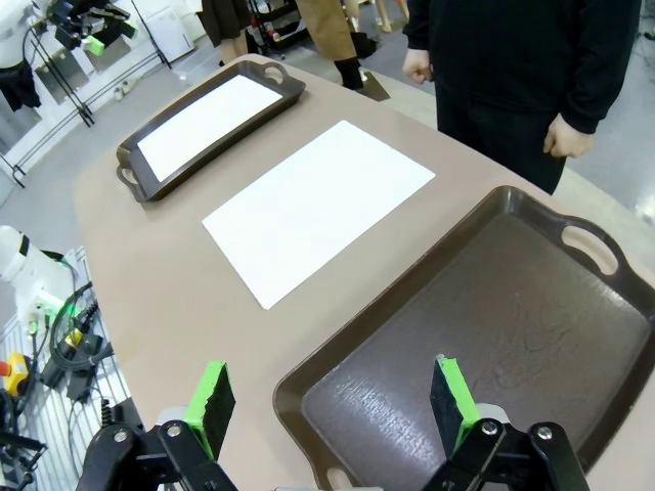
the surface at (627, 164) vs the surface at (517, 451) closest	the surface at (517, 451)
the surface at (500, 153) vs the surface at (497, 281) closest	the surface at (497, 281)
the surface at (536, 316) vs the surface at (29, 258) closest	the surface at (536, 316)
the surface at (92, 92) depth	342.1cm
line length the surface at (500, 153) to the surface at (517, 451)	78.6cm
